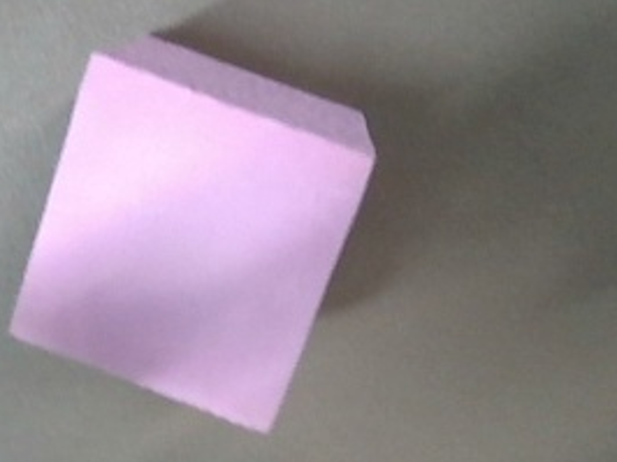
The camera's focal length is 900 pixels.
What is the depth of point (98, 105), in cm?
18.0
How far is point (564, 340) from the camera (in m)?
0.236
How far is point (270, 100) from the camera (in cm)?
19.8
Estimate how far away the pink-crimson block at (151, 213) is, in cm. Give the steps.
Real size ~ 5.9 cm
Opposite edges: (54, 178), (328, 279)
Apparent size = sqrt((328 - 54)**2 + (279 - 178)**2) = 292 px
Distance from the camera = focal length * real size / apparent size = 900 * 5.9 / 292 = 18.2 cm
